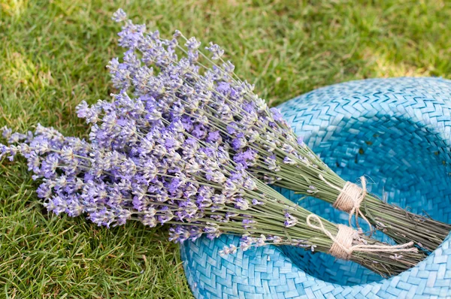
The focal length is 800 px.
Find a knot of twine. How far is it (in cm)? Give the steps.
Pixel: (347, 239)
Opposite edges: (307, 224), (416, 252)
Size in the image = sqrt((416 - 307)**2 + (252 - 224)**2) = 113 px
Actual size ~ 9.5 cm
Depth = focal length * actual size / size in the image = 800 * 9.5 / 113 = 67.3 cm
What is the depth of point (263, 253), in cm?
67.5
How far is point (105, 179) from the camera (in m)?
0.72
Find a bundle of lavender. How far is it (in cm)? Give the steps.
Pixel: (246, 128)
Opposite edges: (114, 16), (433, 248)
Size in the image = sqrt((433 - 114)**2 + (248 - 16)**2) = 394 px
Actual size ~ 33.9 cm
Depth = focal length * actual size / size in the image = 800 * 33.9 / 394 = 68.8 cm
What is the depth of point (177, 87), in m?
0.67
